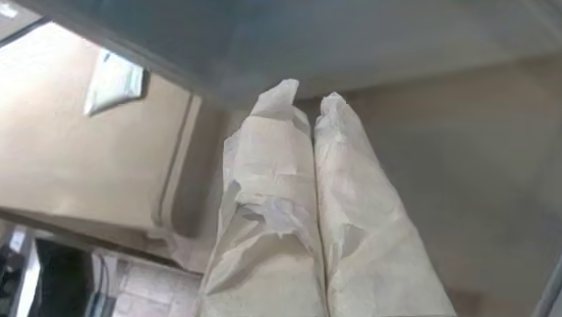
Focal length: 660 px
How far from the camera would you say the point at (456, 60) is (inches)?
I'd say 16.1 inches.

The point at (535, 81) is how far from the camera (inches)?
Its depth is about 15.7 inches.

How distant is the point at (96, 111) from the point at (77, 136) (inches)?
The distance is about 1.7 inches.

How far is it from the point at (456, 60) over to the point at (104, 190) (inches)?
About 17.9 inches apart.

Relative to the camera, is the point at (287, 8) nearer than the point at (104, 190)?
Yes

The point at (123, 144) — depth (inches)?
That's 29.0 inches.

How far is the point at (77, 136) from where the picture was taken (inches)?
The depth is 32.8 inches.

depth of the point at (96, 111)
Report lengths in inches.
32.3 inches or so.

